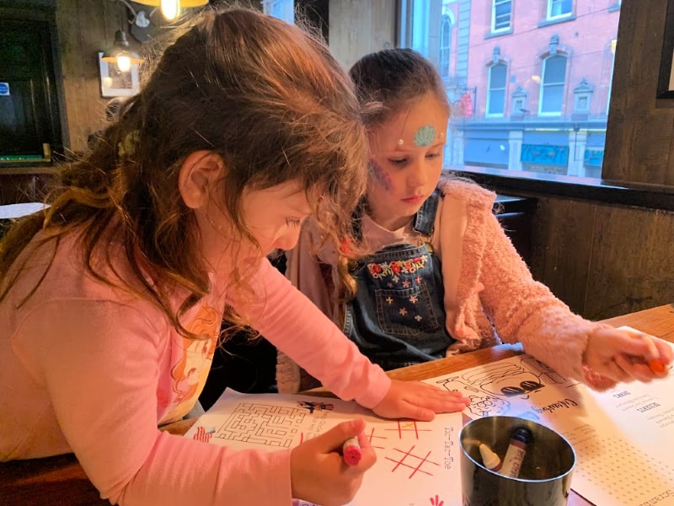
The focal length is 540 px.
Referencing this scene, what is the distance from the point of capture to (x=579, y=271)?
159 centimetres

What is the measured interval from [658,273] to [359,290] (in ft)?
2.69

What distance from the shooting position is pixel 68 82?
4441 millimetres

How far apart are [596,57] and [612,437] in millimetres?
1660

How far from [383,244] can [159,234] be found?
0.60 m

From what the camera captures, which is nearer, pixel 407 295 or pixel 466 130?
pixel 407 295

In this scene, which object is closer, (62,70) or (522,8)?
(522,8)

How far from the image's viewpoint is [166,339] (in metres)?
0.60

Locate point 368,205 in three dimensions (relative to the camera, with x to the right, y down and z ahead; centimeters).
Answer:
(6, -10, 109)

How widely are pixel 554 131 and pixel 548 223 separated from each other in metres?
0.74

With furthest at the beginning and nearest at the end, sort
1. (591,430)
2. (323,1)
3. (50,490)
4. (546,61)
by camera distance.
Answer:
1. (323,1)
2. (546,61)
3. (591,430)
4. (50,490)

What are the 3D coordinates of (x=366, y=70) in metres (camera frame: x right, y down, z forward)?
(0.06, -0.35, 1.03)

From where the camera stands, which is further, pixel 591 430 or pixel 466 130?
pixel 466 130

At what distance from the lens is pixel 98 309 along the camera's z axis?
1.60ft

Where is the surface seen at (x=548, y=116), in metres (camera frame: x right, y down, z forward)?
(0.89, -0.57, 2.27)

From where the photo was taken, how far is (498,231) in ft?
3.56

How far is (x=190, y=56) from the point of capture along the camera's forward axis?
53 centimetres

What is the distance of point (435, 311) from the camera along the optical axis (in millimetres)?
1094

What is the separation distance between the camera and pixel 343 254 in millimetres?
1062

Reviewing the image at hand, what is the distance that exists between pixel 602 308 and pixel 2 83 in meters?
4.90

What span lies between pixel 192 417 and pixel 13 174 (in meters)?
3.91

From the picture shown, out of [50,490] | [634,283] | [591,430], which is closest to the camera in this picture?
[50,490]

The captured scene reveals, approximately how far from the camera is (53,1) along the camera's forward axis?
14.1 ft
